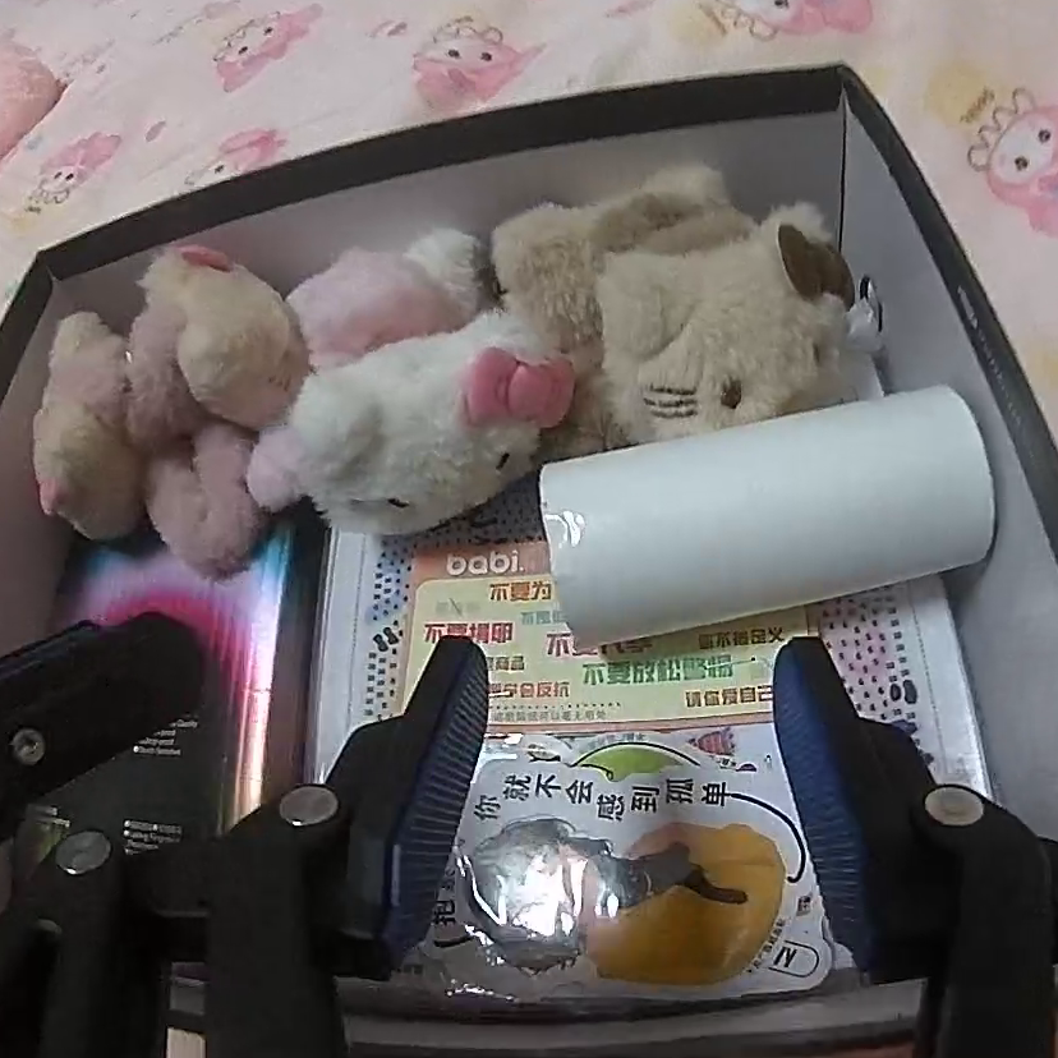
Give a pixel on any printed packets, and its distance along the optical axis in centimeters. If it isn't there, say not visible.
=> (640, 805), 17.0 centimetres
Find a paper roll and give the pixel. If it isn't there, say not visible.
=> (768, 511)
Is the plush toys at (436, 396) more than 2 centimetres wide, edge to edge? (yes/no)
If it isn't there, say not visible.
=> Yes.
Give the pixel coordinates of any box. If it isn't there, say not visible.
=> (1011, 396)
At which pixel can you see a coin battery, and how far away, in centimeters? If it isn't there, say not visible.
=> not visible
